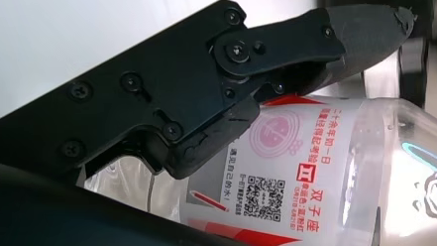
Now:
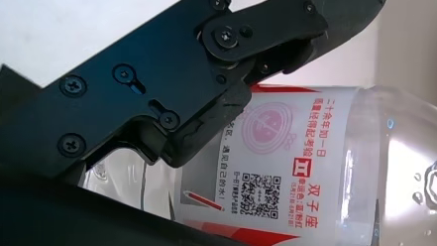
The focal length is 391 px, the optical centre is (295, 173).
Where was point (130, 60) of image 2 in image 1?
on the gripper
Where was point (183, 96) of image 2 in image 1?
moved
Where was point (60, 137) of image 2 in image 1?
on the gripper
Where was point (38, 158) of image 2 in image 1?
on the gripper
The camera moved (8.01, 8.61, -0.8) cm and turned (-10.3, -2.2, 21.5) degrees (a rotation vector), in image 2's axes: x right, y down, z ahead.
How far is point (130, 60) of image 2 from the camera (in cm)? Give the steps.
In image 1: it moves with the camera, so can't triangulate
Depth by eye ≈ 7.1 cm
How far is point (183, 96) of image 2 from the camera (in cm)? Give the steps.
In image 1: it moved, so can't triangulate
Depth by eye ≈ 7.5 cm
